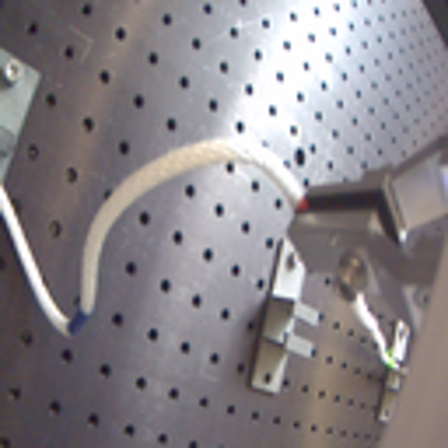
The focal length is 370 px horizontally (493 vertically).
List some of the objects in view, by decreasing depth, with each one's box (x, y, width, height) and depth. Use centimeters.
silver metal bracket: [378, 322, 32, 102]; 38.2 cm
metal plate: [0, 0, 448, 448]; 33.7 cm
silver metal bracket: [252, 238, 66, 154]; 27.5 cm
silver metal bracket: [0, 49, 38, 133]; 17.4 cm

